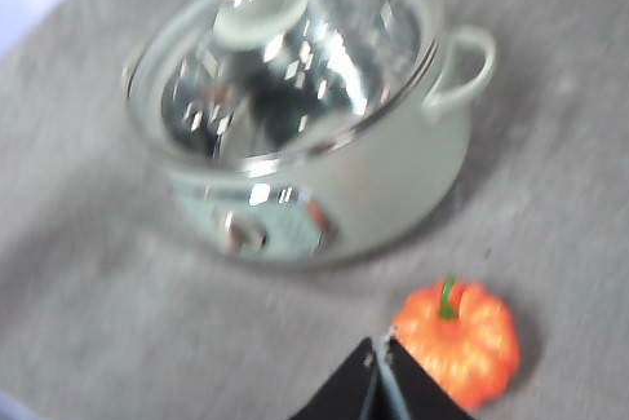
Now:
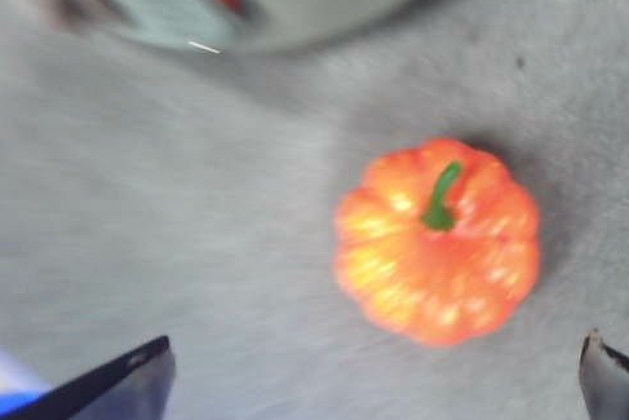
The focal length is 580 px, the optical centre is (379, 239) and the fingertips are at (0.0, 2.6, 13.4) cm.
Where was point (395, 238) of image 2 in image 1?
[424, 329]
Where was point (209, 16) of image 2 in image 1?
[312, 230]
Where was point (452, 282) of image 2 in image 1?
[462, 349]
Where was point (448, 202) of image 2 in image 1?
[452, 303]
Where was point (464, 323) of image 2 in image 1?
[474, 374]
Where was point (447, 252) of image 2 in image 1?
[456, 332]
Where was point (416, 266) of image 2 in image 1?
[439, 343]
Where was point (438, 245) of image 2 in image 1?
[450, 329]
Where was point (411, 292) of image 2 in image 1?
[438, 359]
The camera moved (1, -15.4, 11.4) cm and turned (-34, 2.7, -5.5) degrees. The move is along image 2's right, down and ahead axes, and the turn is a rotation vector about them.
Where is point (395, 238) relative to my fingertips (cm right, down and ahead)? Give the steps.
Same point in image 1: (424, 329)
Lens distortion: small
Corrected for the turn = (424, 329) rotated by (34, -2.7, 5.5) degrees = (407, -30)
Shift in y = -30 - 238 = -268 px
Pixels from centre = -30 - 239 = -269 px
Depth = (focal length × move down - pixels from centre × move ahead) / shift = (580 × (-15.4) - (-269) × 11.4) / (-268) = (-8932 - (-3066.6)) / (-268) = -5865.4 / (-268) = 21.9 cm
Right of the camera = (x - centre x) × depth / focal length = (395 - 379) × 21.9 / 580 = 0.6 cm
Down from the camera = (y - centre y) × depth / focal length = (238 - 239) × 21.9 / 580 = 0.0 cm
From the fingertips = (right, down, depth) - fingertips = (0.6, 0.0, 21.9) - (0.0, 2.6, 13.4) = (0.6, -2.6, 8.5) cm
Would the fingertips close on that exact spot? no
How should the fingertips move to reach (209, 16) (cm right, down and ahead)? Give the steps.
Same point in image 1: (312, 230)
Lens distortion: small
Corrected for the turn = (312, 230) rotated by (34, -2.7, 5.5) degrees = (286, -177)
Shift in y = -177 - 16 = -193 px
Pixels from centre = -177 - 239 = -416 px
Depth = (focal length × move down - pixels from centre × move ahead) / shift = (580 × (-15.4) - (-416) × 11.4) / (-193) = (-8932 - (-4742.4)) / (-193) = -4189.6 / (-193) = 21.7 cm
Right of the camera = (x - centre x) × depth / focal length = (209 - 379) × 21.7 / 580 = -6.4 cm
Down from the camera = (y - centre y) × depth / focal length = (16 - 239) × 21.7 / 580 = -8.3 cm
From the fingertips = (right, down, depth) - fingertips = (-6.4, -8.3, 21.7) - (0.0, 2.6, 13.4) = (-6.4, -10.9, 8.3) cm
Would the fingertips close on that exact spot? no
